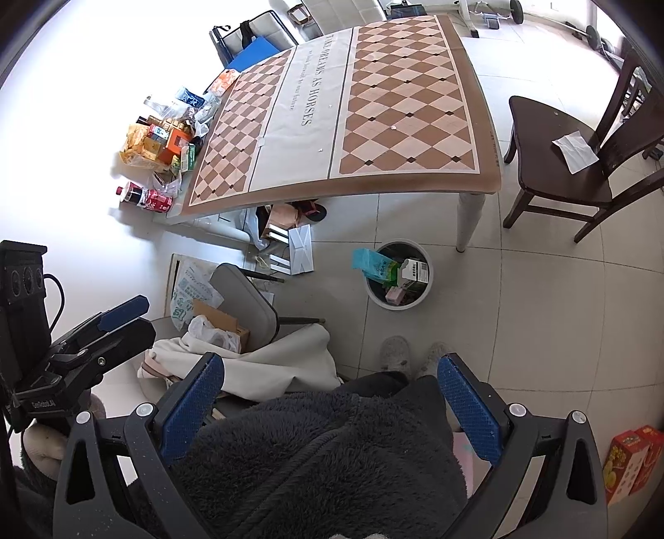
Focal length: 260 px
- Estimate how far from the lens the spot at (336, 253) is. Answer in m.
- 1.276 m
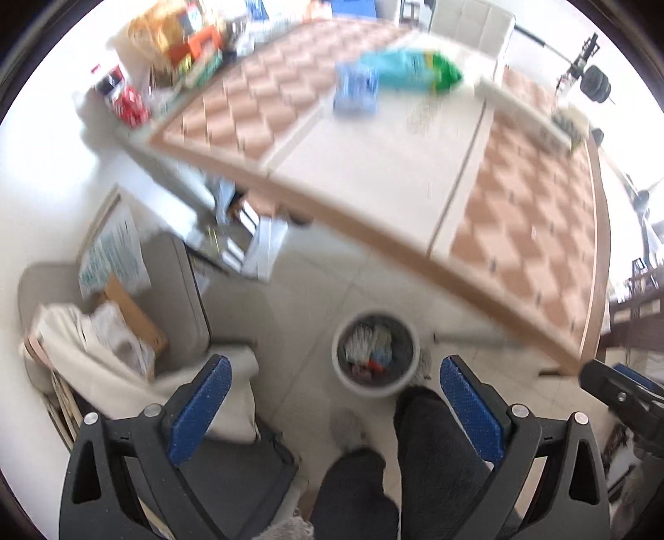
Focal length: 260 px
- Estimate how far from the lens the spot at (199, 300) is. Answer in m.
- 0.603 m
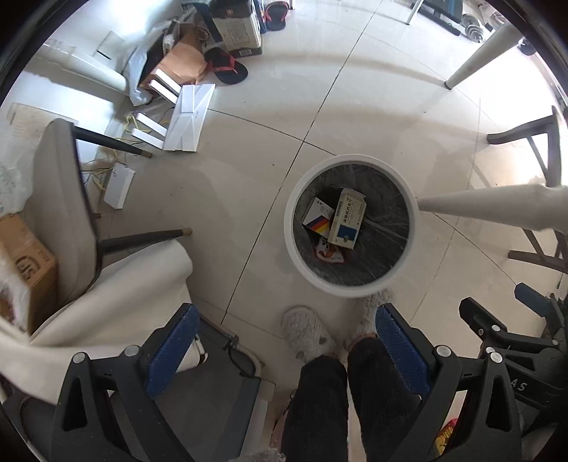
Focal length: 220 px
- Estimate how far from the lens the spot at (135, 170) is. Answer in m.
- 0.645 m
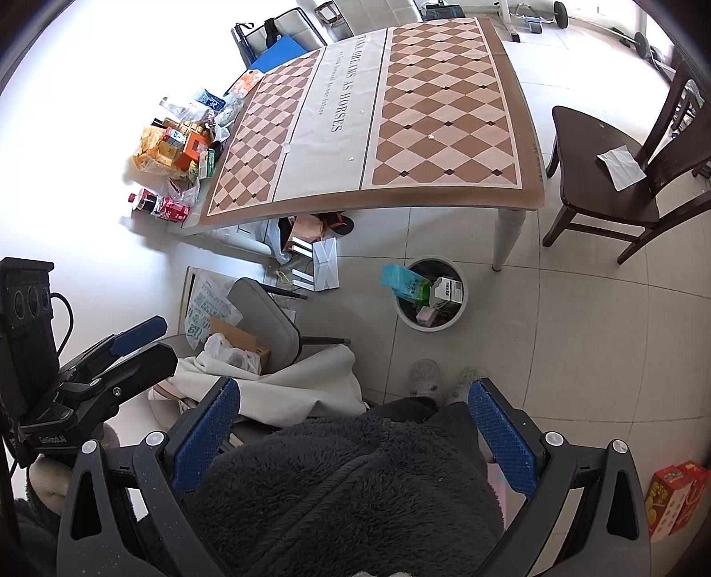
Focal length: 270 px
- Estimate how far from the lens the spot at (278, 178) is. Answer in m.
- 0.591 m
